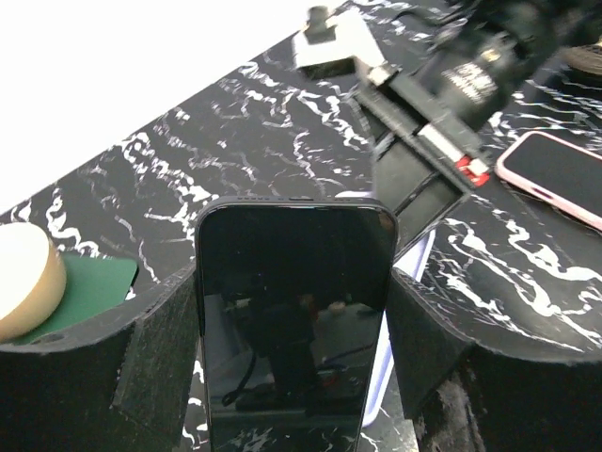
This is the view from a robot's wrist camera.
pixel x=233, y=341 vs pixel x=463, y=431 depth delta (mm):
62
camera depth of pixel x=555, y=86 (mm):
448
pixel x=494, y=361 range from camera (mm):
67
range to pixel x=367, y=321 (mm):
142
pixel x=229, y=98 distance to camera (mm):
540
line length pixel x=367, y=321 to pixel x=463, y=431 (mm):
64
